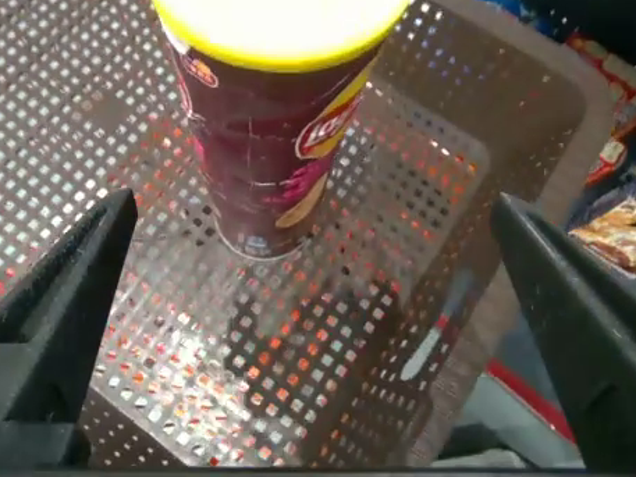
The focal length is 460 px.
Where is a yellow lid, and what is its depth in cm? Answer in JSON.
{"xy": [274, 24], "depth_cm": 11.9}
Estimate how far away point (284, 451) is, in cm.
28.4
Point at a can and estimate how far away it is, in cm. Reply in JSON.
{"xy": [272, 68], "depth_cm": 12.1}
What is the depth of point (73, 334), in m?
0.09
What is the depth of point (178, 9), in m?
0.12
